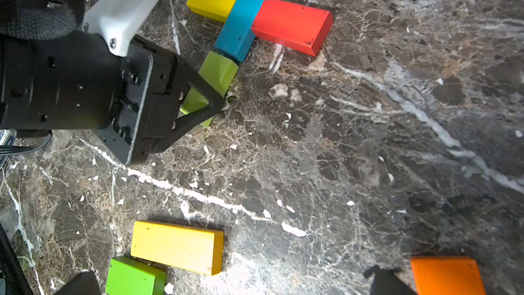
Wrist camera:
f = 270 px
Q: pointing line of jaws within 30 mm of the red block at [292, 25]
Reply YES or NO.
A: NO
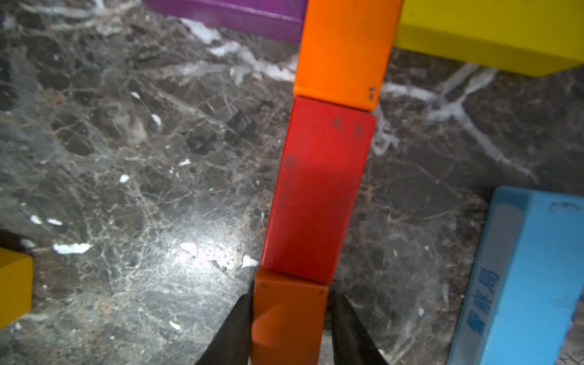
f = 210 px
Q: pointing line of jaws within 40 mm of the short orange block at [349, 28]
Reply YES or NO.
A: NO
